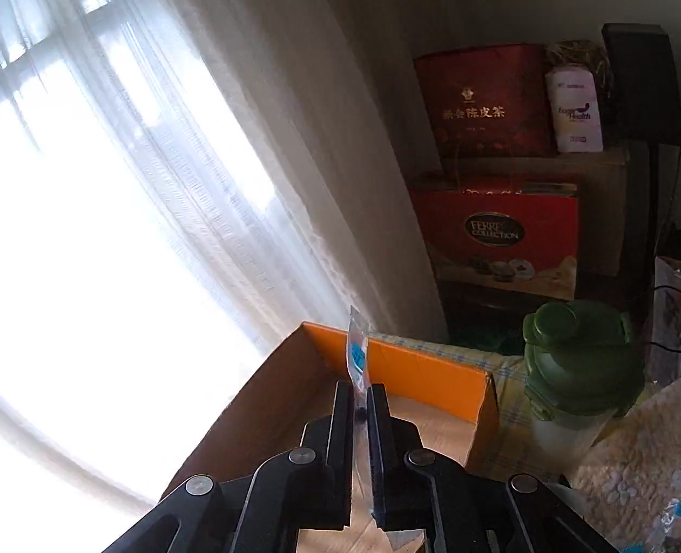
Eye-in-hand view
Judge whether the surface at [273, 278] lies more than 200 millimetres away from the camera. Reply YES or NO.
YES

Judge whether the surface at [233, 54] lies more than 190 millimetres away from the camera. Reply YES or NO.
YES

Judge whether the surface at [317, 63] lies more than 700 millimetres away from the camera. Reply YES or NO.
NO

